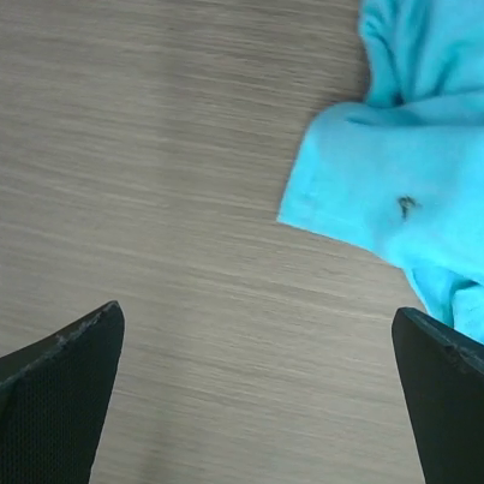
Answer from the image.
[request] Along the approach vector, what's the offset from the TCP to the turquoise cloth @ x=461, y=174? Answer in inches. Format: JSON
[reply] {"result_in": 3.5}
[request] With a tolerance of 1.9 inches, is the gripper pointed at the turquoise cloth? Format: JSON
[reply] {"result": false}
